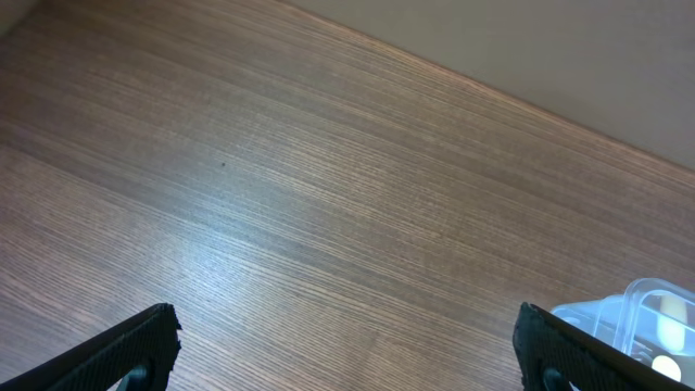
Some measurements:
Should the hand be moved left or right to match up with the container at <647, 340>?
Right.
How much distance separates the camera from the container at <647, 340>?
29.3 cm.
